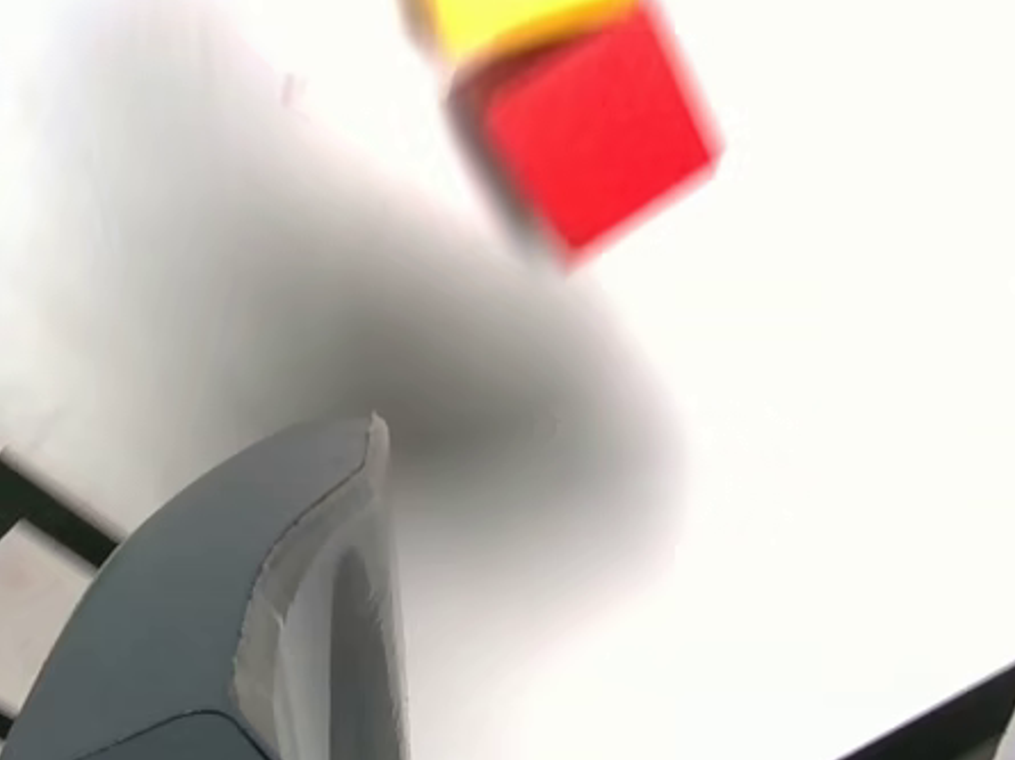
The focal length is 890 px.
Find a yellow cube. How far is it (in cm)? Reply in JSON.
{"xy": [491, 7], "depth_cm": 17.1}
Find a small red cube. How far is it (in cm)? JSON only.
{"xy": [598, 131], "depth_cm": 18.6}
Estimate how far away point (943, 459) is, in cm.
29.1
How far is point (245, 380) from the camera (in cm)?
25.5
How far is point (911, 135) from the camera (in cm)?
23.1
